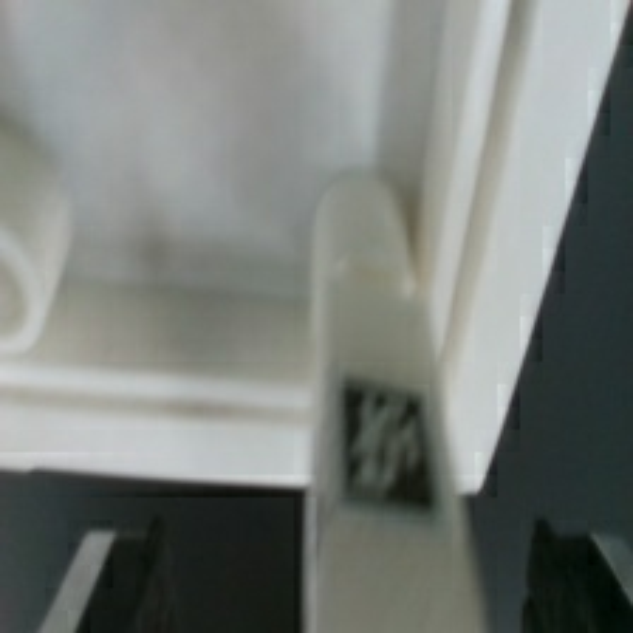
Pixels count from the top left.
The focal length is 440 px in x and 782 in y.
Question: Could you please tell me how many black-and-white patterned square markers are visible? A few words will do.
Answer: Just one marker.

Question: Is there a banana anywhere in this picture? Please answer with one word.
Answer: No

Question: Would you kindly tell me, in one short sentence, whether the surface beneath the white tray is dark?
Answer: Yes, the surface beneath the tray is dark.

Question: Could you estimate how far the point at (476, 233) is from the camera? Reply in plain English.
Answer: It's about 12.8 centimetres away.

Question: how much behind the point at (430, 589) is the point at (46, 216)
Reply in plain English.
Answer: 4.7 centimetres, approximately.

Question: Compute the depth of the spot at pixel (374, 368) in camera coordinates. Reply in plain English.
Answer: The spot at pixel (374, 368) sits about 11.4 centimetres away.

